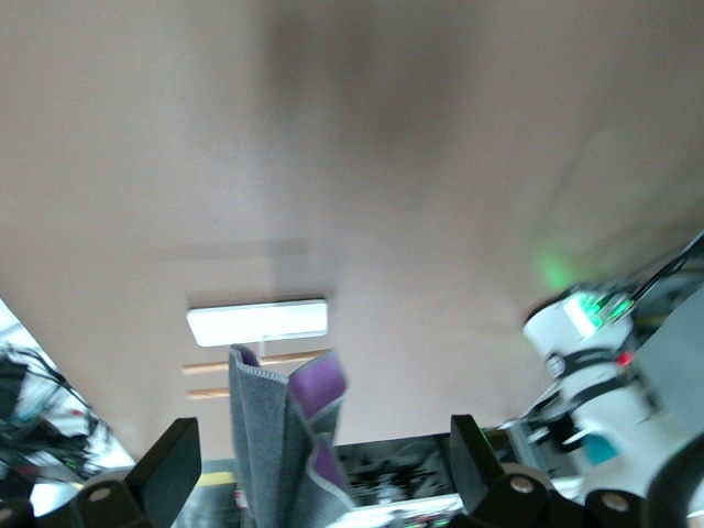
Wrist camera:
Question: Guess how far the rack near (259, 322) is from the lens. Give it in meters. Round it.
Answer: The camera is 0.77 meters from the rack near (259, 322).

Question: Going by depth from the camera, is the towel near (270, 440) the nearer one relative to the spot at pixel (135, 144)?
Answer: yep

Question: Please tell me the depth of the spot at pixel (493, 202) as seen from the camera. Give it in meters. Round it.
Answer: Close to 0.65 meters.

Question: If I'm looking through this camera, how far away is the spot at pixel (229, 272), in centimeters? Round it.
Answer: About 68 centimeters from the camera.

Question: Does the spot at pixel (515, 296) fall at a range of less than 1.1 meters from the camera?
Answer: yep

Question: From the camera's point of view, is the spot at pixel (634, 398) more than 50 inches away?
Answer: nope

